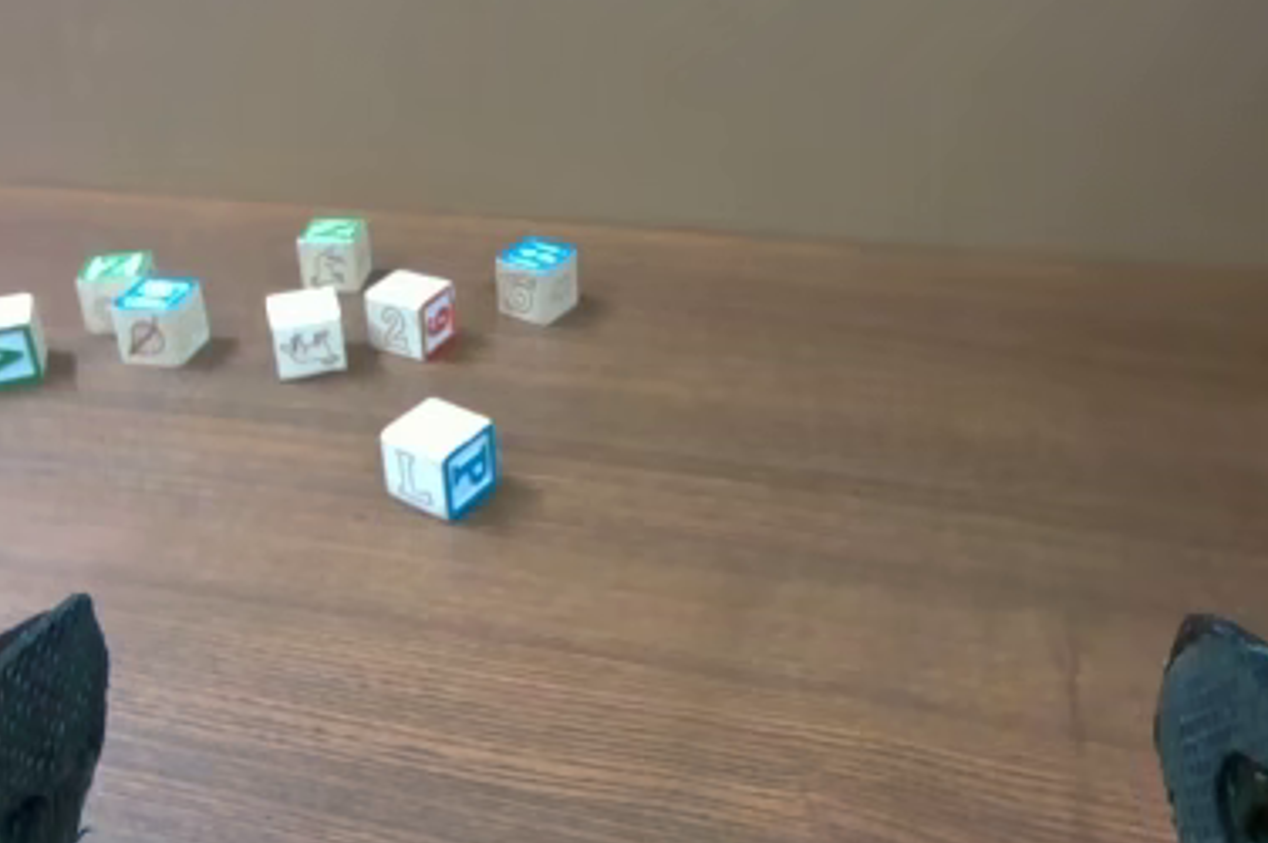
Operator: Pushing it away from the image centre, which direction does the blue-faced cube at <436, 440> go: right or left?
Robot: left
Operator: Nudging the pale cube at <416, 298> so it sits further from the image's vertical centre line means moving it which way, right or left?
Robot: left
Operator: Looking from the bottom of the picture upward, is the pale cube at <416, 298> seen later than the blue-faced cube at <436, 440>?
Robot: yes
